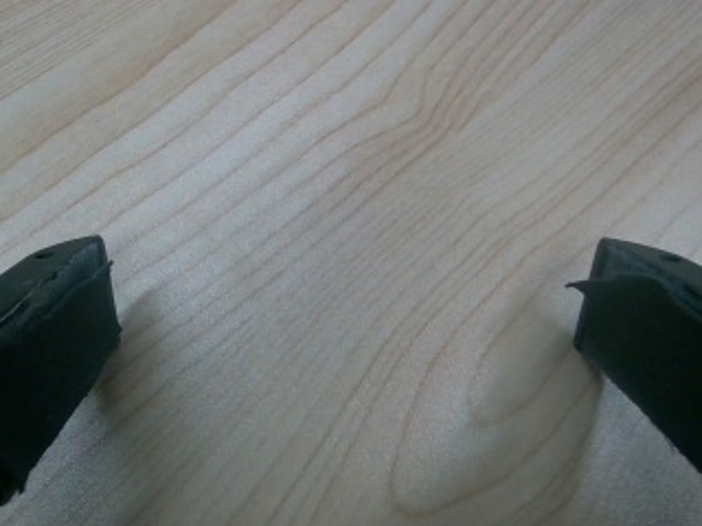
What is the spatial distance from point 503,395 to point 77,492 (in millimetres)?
81

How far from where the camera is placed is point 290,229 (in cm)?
10.5

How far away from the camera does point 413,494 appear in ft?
0.28

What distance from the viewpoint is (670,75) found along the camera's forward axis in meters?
0.13

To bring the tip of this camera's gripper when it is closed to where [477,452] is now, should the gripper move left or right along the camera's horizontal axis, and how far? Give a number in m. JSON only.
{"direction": "right", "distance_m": 0.023}

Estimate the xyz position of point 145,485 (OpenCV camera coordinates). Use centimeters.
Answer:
(-3.7, 4.0, 8.3)

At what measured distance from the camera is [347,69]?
124 millimetres

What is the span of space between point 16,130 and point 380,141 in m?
0.09

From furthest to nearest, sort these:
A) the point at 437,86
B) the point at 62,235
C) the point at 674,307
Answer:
the point at 437,86, the point at 62,235, the point at 674,307

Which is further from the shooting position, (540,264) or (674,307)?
(540,264)

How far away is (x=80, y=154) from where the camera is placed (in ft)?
0.35

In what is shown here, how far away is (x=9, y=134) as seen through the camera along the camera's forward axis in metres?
0.11

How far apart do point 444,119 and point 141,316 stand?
0.09 m

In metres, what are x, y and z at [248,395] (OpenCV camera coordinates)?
(-0.020, 0.026, 0.091)

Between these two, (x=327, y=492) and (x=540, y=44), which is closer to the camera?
(x=327, y=492)

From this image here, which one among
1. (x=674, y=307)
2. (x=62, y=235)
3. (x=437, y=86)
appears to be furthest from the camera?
(x=437, y=86)

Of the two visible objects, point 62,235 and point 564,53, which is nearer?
point 62,235

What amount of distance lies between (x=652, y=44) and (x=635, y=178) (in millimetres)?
45

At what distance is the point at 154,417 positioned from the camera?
0.09 m

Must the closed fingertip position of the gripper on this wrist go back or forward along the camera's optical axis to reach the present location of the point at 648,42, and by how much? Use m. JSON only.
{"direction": "forward", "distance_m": 0.023}

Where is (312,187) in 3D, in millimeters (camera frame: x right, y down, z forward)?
(-9, -17, 110)

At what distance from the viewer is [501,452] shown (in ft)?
0.30

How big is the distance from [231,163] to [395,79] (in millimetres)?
48

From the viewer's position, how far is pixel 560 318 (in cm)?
10.2

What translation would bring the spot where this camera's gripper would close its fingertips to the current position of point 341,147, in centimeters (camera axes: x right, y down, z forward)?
(-0.3, -3.0, 0.2)

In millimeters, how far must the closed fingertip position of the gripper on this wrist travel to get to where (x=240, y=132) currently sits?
43

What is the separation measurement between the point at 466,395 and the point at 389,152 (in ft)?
0.19
